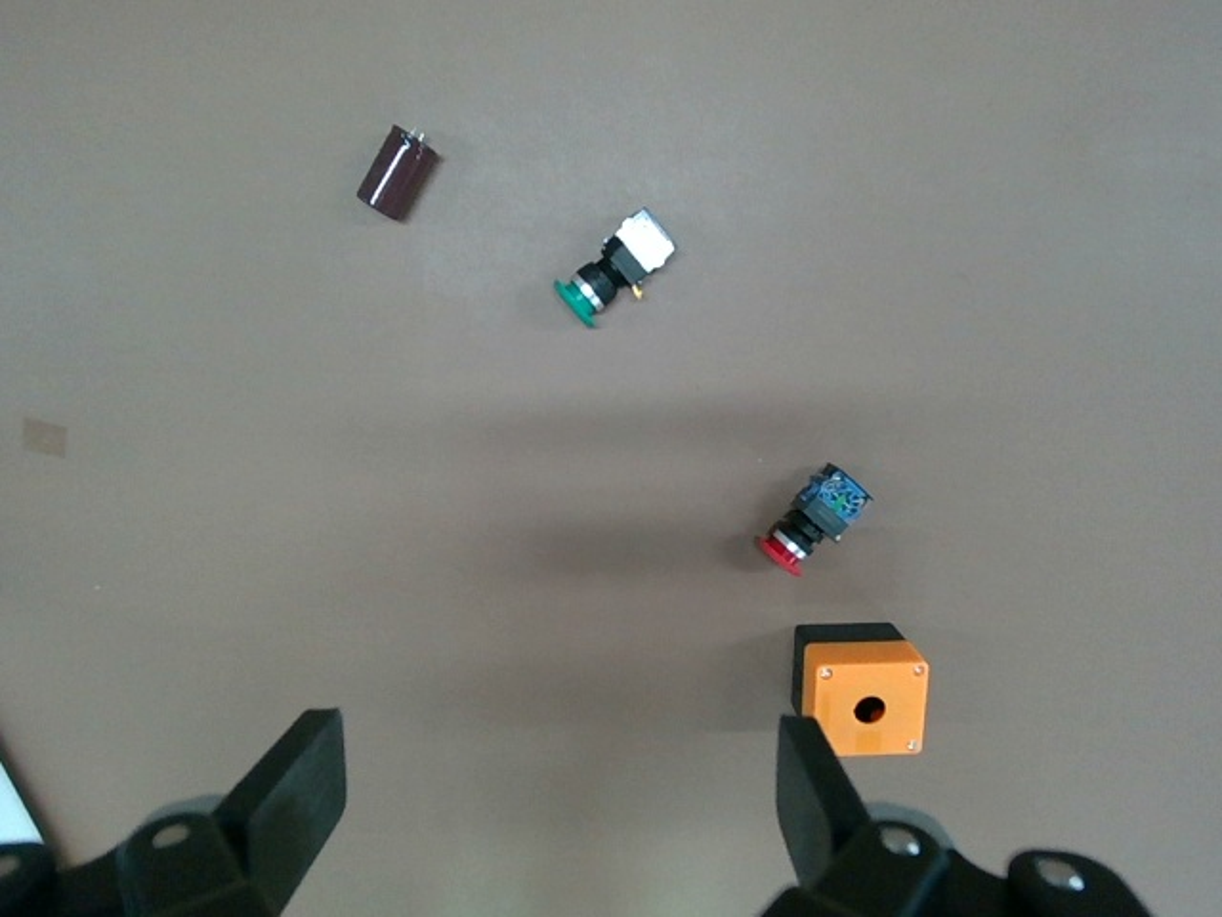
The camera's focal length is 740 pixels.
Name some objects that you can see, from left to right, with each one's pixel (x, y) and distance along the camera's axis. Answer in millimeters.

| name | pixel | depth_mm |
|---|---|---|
| dark brown battery | [405, 161] | 459 |
| orange control box | [865, 684] | 506 |

